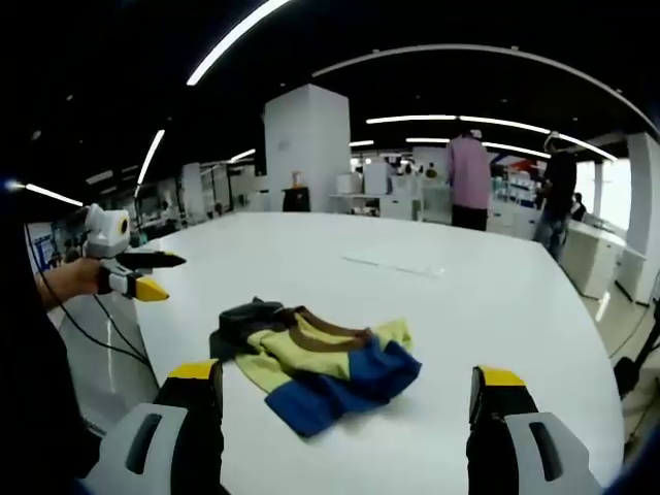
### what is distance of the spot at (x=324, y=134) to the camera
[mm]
2879 mm

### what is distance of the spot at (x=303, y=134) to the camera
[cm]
271.6 cm

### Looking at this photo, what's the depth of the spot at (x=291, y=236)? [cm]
91.9 cm

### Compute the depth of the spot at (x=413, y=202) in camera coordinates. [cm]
231.9 cm

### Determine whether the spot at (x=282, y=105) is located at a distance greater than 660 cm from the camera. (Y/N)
N

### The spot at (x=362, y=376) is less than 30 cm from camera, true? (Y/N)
Y

